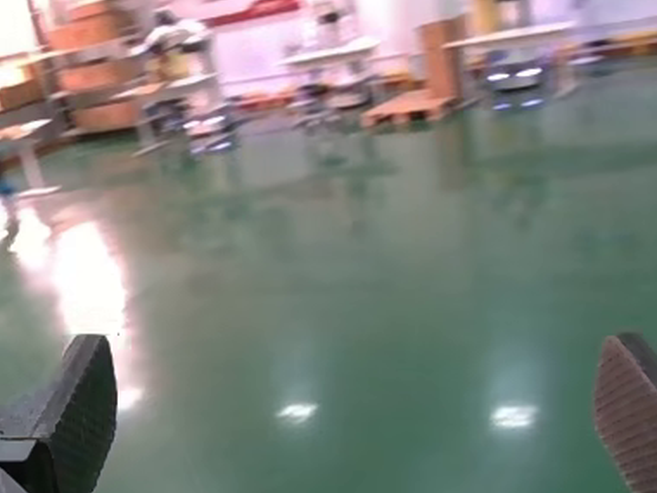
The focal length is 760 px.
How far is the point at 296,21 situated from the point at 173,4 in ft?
5.558

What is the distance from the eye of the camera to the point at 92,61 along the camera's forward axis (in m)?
10.135

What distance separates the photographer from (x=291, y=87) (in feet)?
32.676

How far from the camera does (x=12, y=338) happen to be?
4.111 m

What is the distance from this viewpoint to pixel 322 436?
106.06 inches

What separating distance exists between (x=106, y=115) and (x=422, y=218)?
6.569m

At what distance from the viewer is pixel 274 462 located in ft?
8.460

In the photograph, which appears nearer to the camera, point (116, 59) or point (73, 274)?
point (73, 274)

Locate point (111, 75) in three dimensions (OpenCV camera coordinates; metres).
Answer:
(-2.886, -2.251, 10.143)

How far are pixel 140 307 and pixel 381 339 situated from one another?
1576 millimetres

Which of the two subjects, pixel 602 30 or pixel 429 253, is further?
pixel 602 30

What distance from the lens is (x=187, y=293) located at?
435.9 centimetres

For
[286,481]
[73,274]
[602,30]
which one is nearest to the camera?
[286,481]

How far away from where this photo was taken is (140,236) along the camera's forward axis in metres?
5.751

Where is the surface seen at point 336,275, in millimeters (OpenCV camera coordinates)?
(40, 173, 4266)

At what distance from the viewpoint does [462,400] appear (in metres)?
2.802

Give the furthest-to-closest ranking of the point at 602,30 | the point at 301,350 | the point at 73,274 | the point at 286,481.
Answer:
the point at 602,30 → the point at 73,274 → the point at 301,350 → the point at 286,481

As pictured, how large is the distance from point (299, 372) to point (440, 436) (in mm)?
806

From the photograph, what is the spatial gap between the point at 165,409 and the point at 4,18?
9.703m

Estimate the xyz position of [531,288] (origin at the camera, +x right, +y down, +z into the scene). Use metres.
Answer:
(0.983, 0.208, 3.693)

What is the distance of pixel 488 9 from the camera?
9088mm

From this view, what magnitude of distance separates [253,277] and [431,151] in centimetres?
301.2

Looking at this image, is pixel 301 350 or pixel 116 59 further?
pixel 116 59
